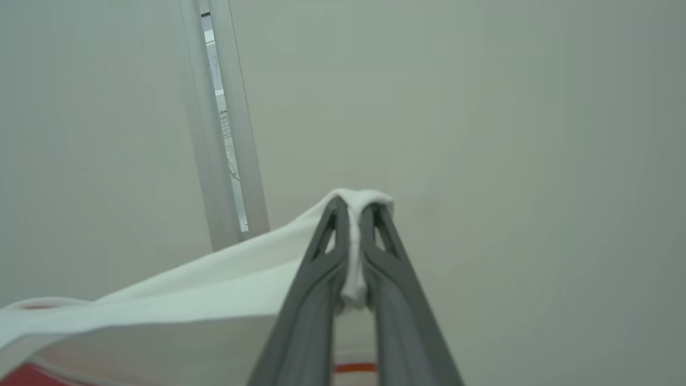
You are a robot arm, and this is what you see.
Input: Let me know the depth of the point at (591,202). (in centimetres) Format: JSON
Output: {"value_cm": 42.1}
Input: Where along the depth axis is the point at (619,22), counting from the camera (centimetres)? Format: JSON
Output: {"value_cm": 42.4}
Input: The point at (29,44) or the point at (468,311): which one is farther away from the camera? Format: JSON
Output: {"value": "point at (29,44)"}
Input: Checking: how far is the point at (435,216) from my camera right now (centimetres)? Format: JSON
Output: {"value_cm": 44.6}
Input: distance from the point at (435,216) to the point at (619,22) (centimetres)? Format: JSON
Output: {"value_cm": 32.7}
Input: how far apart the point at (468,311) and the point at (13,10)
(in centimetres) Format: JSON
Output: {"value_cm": 77.8}
